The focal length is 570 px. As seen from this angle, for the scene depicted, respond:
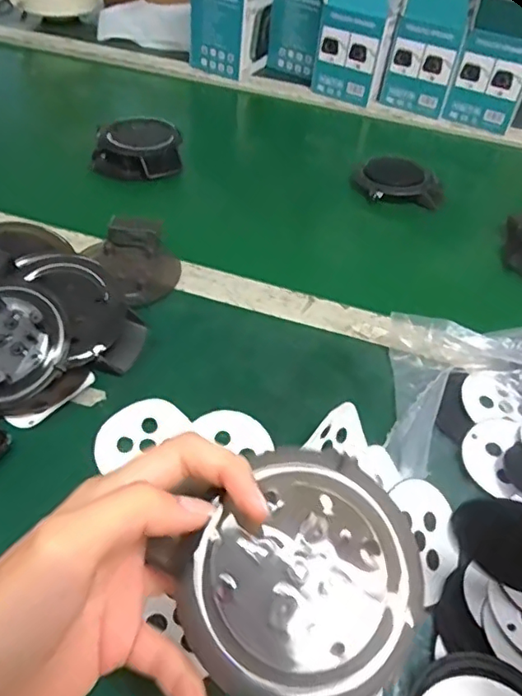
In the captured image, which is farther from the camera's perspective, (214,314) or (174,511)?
(214,314)

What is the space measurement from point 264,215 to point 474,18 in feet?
1.390

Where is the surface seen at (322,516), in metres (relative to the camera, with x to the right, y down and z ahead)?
(0.024, 0.065, 0.223)

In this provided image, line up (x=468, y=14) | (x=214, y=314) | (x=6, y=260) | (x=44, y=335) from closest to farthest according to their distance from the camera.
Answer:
(x=44, y=335), (x=6, y=260), (x=214, y=314), (x=468, y=14)

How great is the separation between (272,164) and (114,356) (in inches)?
23.37

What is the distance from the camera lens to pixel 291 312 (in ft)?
1.504

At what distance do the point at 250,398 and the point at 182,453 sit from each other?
0.207 m

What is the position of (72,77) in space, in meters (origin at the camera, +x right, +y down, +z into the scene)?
(-0.306, -0.439, 0.906)

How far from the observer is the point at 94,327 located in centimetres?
38.7

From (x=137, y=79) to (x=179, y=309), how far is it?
1.820 feet

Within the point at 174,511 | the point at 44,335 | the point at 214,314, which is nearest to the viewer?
the point at 174,511

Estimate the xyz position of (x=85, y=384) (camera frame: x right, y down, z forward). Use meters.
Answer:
(-0.119, 0.024, 0.382)

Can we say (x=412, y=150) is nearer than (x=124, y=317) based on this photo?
No

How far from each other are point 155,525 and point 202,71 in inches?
30.02

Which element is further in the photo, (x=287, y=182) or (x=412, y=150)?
(x=287, y=182)

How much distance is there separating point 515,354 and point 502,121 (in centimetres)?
46.3

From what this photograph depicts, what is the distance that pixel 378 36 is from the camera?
2.346 ft

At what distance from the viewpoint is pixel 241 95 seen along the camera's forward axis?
815mm

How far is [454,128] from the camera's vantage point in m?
0.741

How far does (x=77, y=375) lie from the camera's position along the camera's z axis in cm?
38.2

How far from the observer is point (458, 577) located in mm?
309

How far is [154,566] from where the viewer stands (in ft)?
0.740

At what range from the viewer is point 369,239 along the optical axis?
94.8 cm
